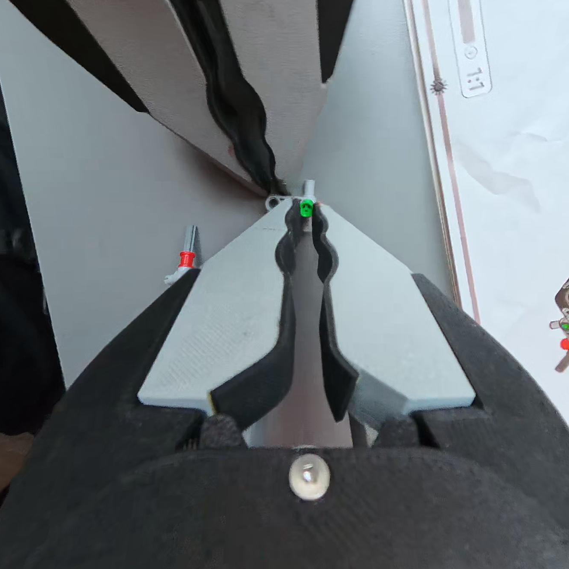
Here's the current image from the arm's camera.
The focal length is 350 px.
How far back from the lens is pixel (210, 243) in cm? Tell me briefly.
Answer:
Pixel (210, 243) has a depth from the camera of 18.3 centimeters.
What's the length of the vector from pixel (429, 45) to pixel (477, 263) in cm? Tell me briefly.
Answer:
From pixel (429, 45) to pixel (477, 263) it is 9.3 centimeters.
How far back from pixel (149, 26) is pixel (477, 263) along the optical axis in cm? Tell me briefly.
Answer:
Compared with pixel (149, 26), pixel (477, 263) is farther from the lens by 5.9 centimeters.
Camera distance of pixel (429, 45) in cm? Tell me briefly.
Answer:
The depth of pixel (429, 45) is 12.3 centimeters.
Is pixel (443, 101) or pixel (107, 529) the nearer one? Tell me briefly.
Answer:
For pixel (443, 101) versus pixel (107, 529), closer to the camera is pixel (107, 529).
